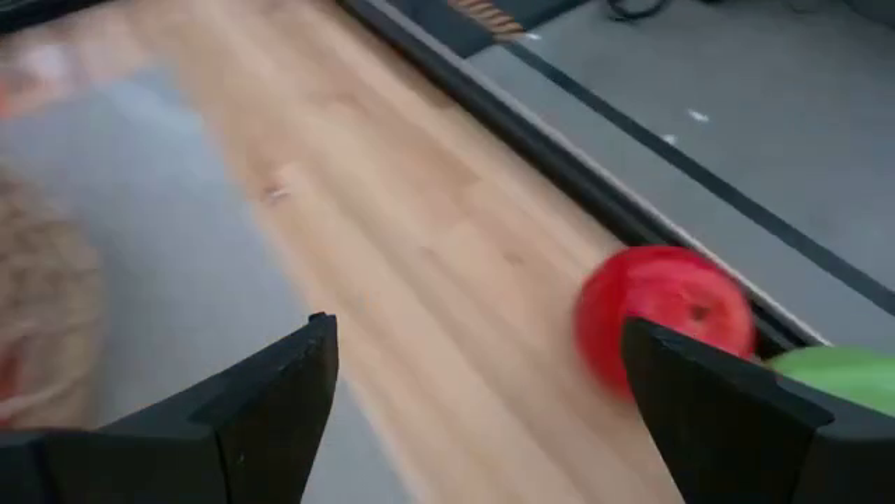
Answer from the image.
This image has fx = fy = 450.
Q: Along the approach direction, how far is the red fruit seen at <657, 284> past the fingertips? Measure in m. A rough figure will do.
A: Around 0.09m to go.
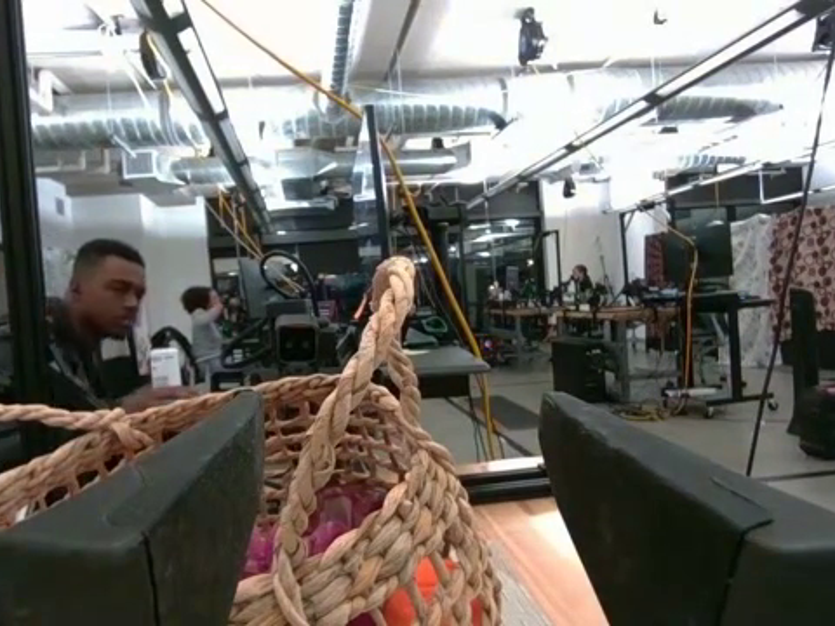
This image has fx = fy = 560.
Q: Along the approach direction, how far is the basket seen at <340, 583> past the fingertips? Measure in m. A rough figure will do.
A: Around 0.05m to go.
